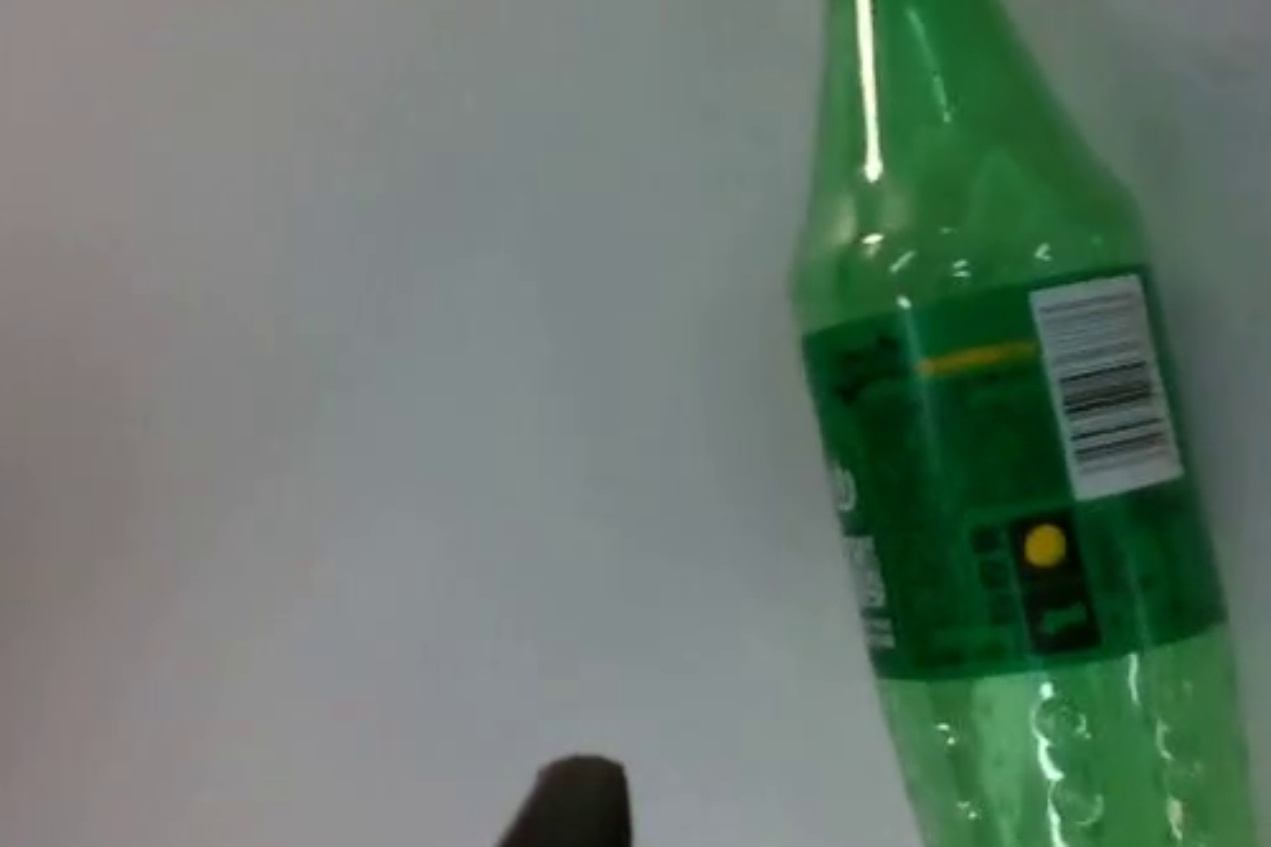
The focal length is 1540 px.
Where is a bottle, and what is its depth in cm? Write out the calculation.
Location: (985, 346)
Edge pixels: (831, 459), (1175, 383)
Size in the image = sqrt((1175 - 831)^2 + (459 - 383)^2) = 352 px
Actual size: about 5.7 cm
Depth = focal length * actual size / size in the image = 1540 * 5.7 / 352 = 24.9 cm
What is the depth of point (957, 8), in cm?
26.4
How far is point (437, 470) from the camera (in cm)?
32.1
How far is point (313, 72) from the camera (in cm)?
32.5
